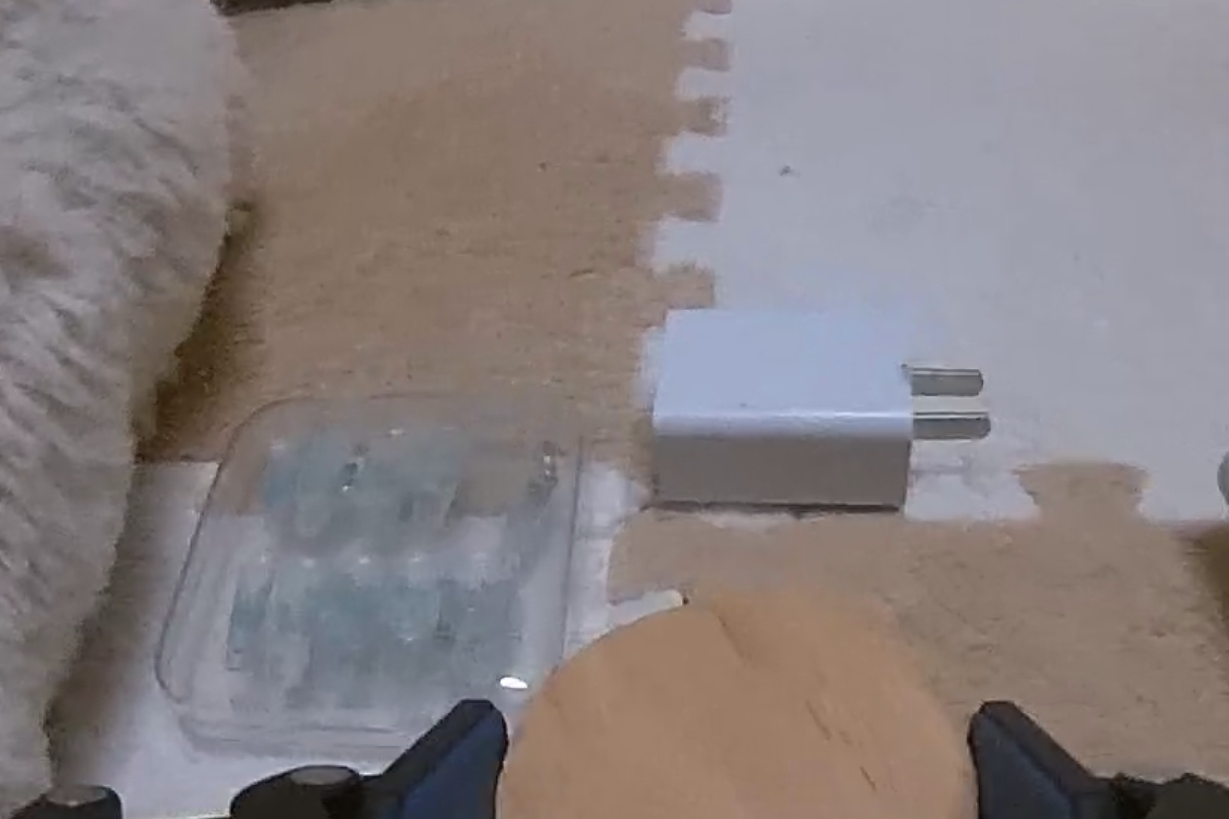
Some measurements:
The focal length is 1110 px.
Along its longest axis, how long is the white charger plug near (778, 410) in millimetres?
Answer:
63 mm
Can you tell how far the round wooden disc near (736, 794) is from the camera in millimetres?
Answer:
149 mm
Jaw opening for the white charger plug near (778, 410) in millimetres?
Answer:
37 mm
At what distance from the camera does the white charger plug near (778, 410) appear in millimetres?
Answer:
196 mm
